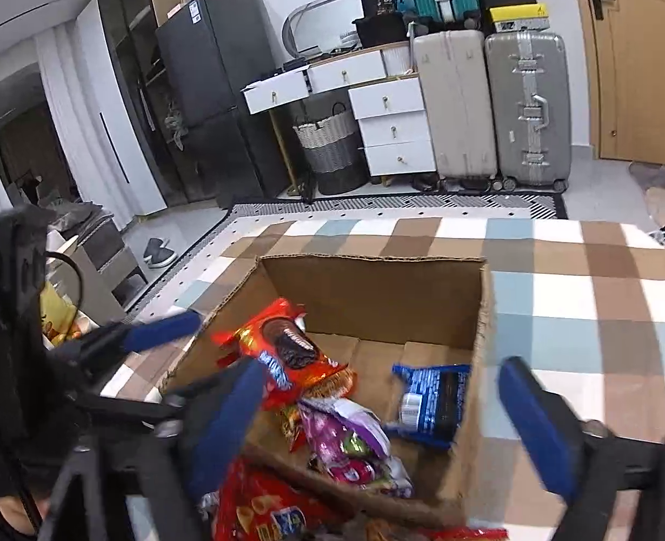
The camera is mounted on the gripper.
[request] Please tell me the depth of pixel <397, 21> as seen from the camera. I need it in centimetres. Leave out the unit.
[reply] 123.5
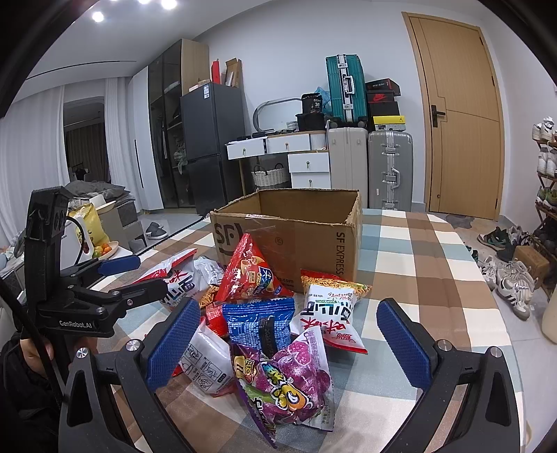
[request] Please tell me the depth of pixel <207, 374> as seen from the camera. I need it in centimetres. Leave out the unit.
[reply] 14.4
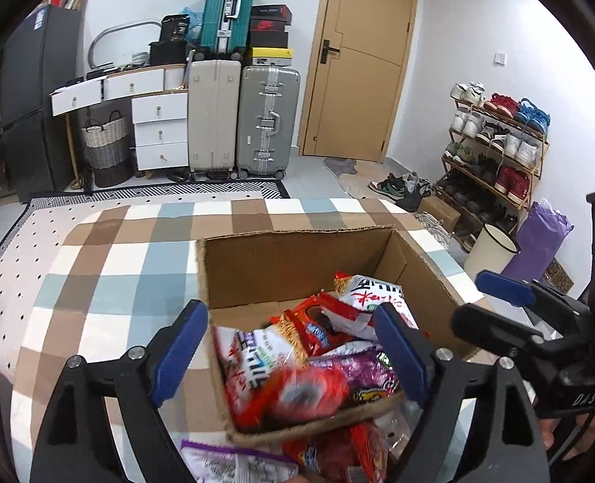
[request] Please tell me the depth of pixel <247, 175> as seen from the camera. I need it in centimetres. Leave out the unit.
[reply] 183.6
